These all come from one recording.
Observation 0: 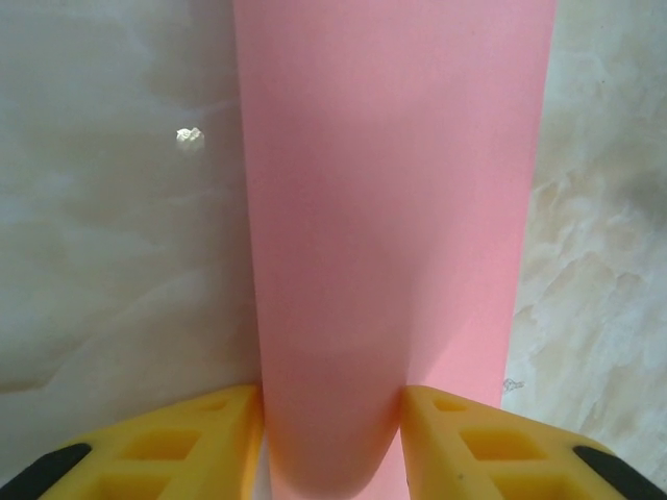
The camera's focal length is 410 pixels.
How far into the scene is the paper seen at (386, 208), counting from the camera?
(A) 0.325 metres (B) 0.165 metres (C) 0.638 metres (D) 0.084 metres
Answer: (D)
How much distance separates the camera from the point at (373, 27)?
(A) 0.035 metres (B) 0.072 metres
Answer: (B)
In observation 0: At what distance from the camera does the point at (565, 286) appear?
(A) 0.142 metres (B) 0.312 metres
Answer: (A)
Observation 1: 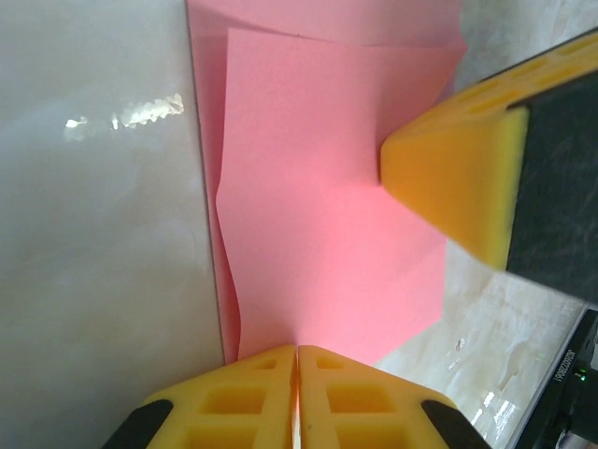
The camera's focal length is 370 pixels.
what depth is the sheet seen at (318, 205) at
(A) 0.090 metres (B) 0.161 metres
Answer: (A)
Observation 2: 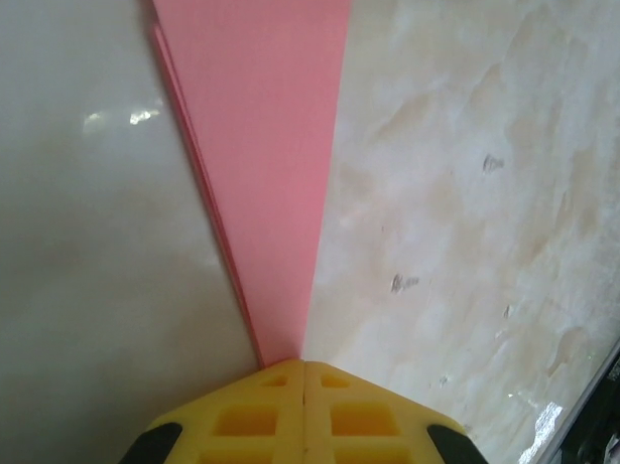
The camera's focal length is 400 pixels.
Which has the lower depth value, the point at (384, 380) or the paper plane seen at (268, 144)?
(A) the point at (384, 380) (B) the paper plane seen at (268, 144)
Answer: (B)
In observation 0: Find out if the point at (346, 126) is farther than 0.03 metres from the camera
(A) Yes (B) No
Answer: (A)
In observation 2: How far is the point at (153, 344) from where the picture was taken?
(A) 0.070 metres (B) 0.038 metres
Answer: (A)
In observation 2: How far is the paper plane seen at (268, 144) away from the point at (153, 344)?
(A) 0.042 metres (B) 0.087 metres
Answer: (A)
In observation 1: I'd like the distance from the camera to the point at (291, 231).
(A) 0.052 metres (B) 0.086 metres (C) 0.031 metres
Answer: (B)
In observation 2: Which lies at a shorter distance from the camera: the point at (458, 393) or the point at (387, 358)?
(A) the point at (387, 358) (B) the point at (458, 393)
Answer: (A)
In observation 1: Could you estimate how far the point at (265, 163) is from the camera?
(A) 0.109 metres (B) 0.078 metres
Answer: (B)
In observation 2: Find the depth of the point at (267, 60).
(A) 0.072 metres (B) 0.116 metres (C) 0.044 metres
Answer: (A)
